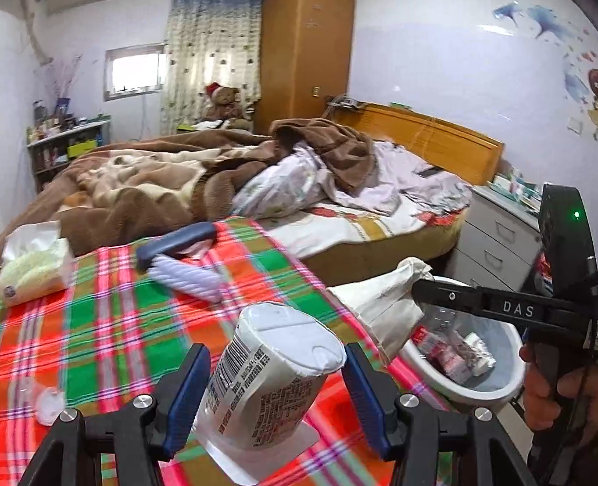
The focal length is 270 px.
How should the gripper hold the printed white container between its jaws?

Squeeze it gently around the sides so its thin walls don't get crushed.

How far off is the white cup near (271, 387) from whoever took this picture?

3.4 in

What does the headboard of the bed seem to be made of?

Wood

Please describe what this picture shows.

A gripper holds a white printed container over a table with a bright plaid cloth, while another gripper holds a whitish item near a bin, in a bedroom with an unmade bed.

